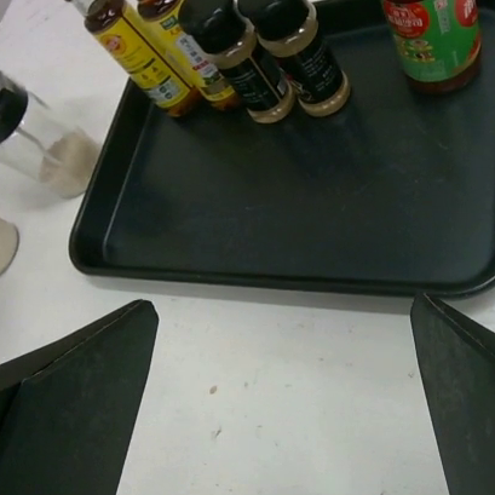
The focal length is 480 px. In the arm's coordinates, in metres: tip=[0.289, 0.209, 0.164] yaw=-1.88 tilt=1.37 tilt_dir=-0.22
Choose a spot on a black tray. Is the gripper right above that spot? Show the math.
Black tray: at (395, 194)
Where the gripper would land: (398, 388)
Gap right in the picture ≈ 0.012 m
Gap up in the picture ≈ 0.123 m
Picture right, in the arm's axes = (cos(yaw), sin(yaw)) = (cos(-1.88), sin(-1.88)) = (-0.304, -0.953)
Picture up, in the arm's axes = (-sin(yaw), cos(yaw)) = (0.953, -0.304)
Move = gap right × picture right + gap up × picture up = 0.012 × (-0.304, -0.953) + 0.123 × (0.953, -0.304) = (0.114, -0.049) m
New position = tip + move = (0.289, 0.209) + (0.114, -0.049) = (0.403, 0.160) m
Distance to move = √(0.114² + (-0.049)²) = 0.124 m
Lined up (within 0.02 m)? 0.124 ≥ 0.02, so no
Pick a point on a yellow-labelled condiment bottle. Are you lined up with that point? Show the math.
Yellow-labelled condiment bottle: at (111, 21)
Where the gripper would land: (398, 388)
Gap right in the picture ≈ -0.155 m
Gap up in the picture ≈ 0.254 m
Picture right, in the arm's axes = (cos(yaw), sin(yaw)) = (cos(-1.88), sin(-1.88)) = (-0.304, -0.953)
Picture up, in the arm's axes = (-sin(yaw), cos(yaw)) = (0.953, -0.304)
Move = gap right × picture right + gap up × picture up = -0.155 × (-0.304, -0.953) + 0.254 × (0.953, -0.304) = (0.289, 0.070) m
New position = tip + move = (0.289, 0.209) + (0.289, 0.070) = (0.578, 0.279) m
Distance to move = √(0.289² + 0.070²) = 0.297 m
Lined up (within 0.02 m)? 0.297 ≥ 0.02, so no
